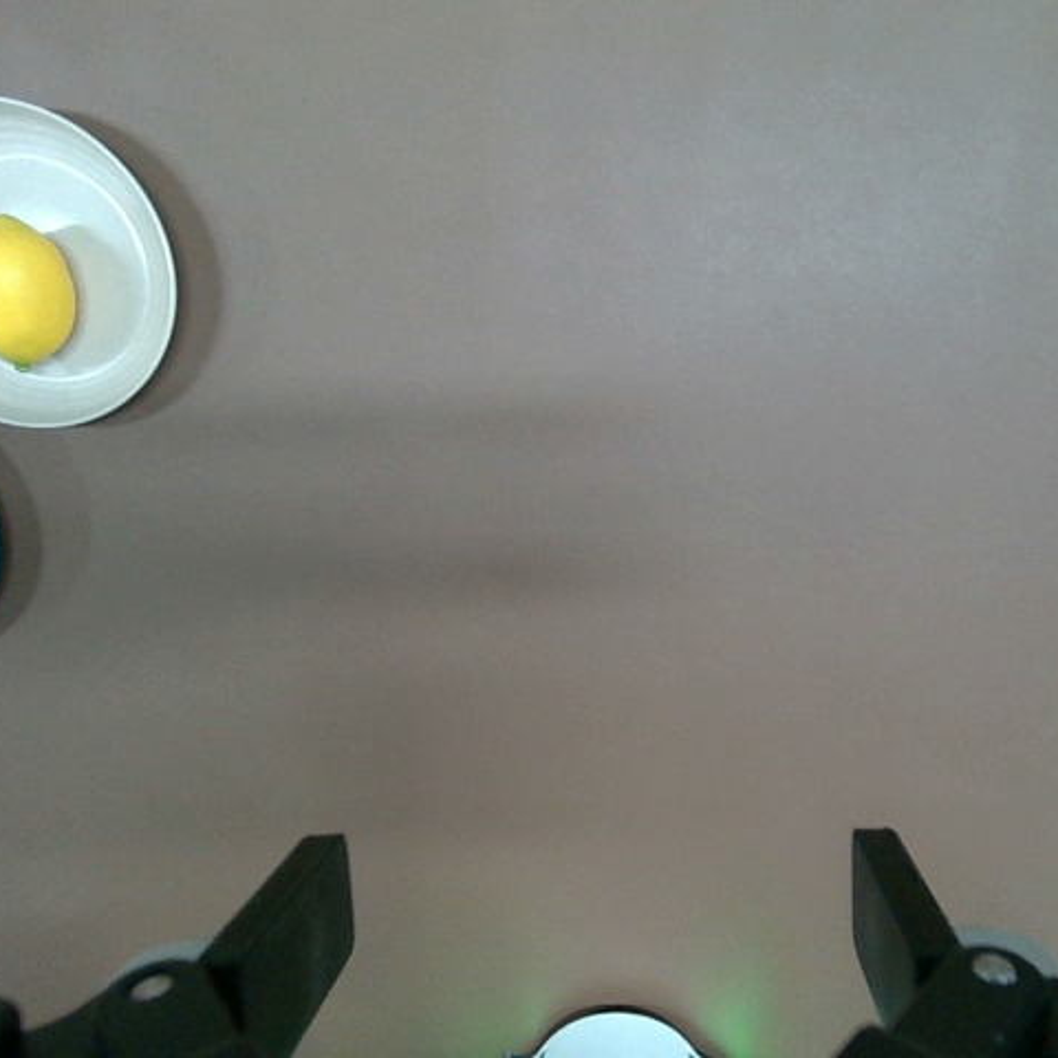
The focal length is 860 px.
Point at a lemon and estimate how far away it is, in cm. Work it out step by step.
Location: (9, 289)
Opposite edges: (13, 219), (13, 364)
Size in pixels = 364 - 219 = 145 px
True size ≈ 8.6 cm
Distance from the camera = focal length * true size / size in pixels = 860 * 8.6 / 145 = 51.0 cm
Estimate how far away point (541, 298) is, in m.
0.552
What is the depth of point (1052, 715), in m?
0.622
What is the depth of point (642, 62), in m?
0.518
